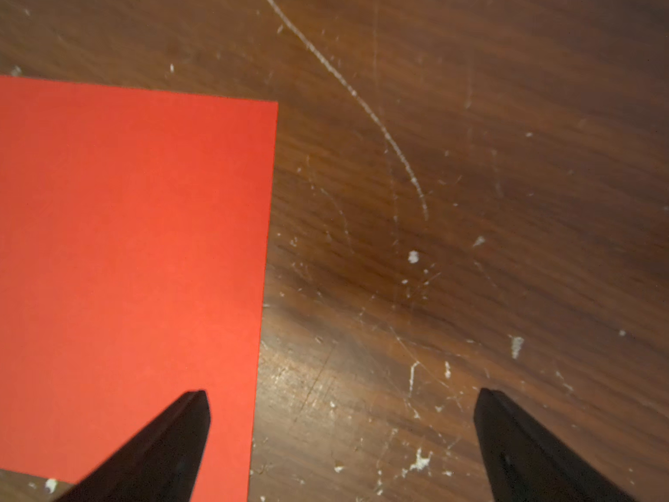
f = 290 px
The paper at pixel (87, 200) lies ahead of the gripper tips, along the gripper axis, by 72 millimetres.
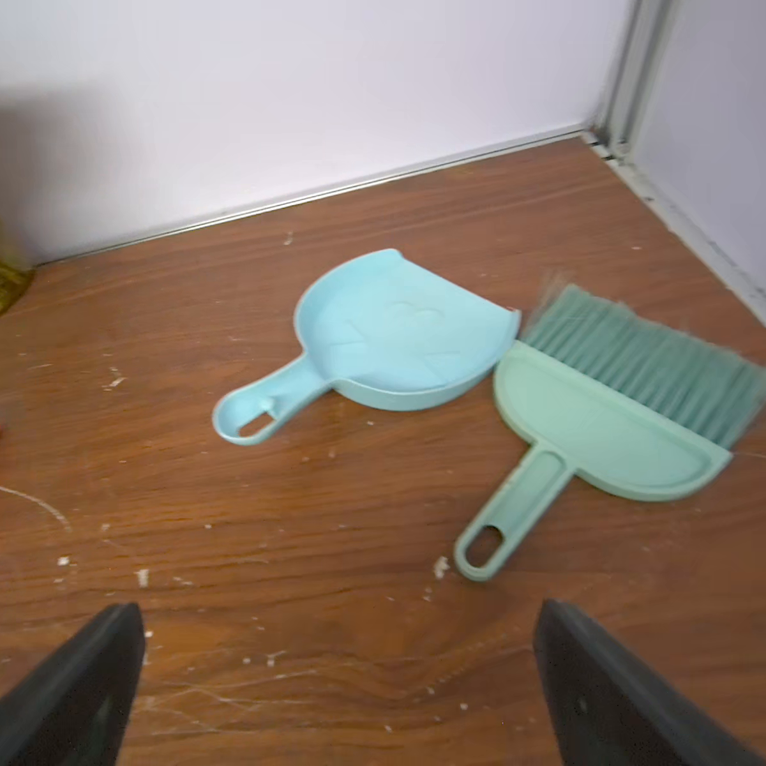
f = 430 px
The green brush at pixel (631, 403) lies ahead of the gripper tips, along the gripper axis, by 149 millimetres.
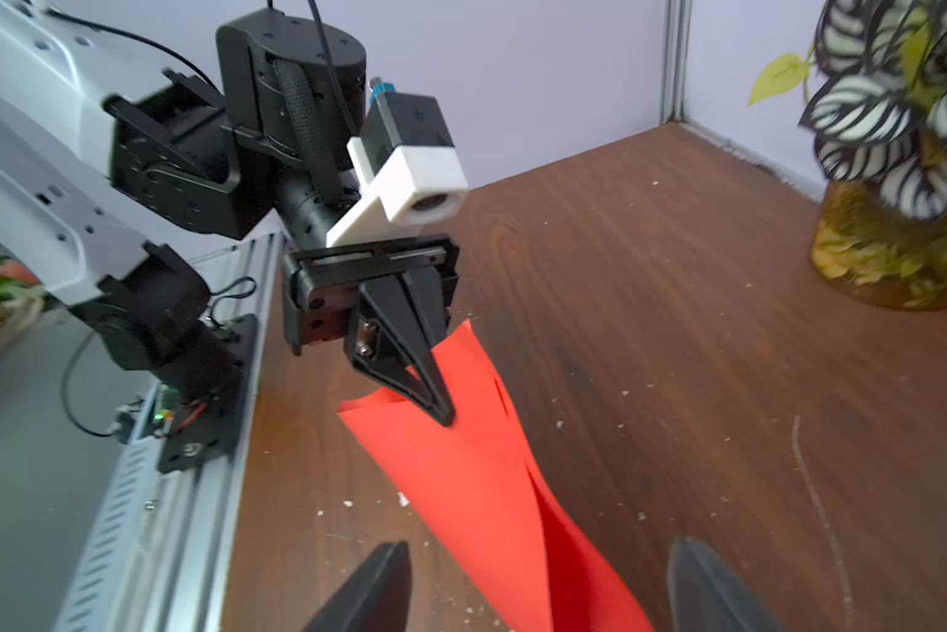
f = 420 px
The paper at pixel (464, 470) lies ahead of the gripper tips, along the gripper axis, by 99 millimetres.
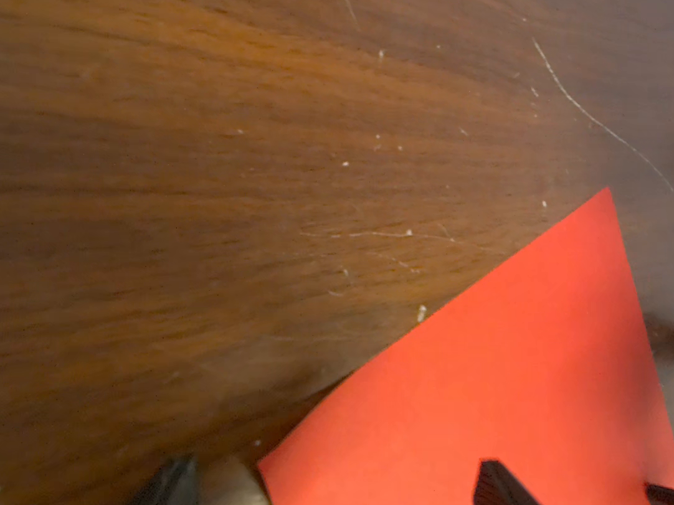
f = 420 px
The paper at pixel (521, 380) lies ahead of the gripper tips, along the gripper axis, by 55 millimetres.
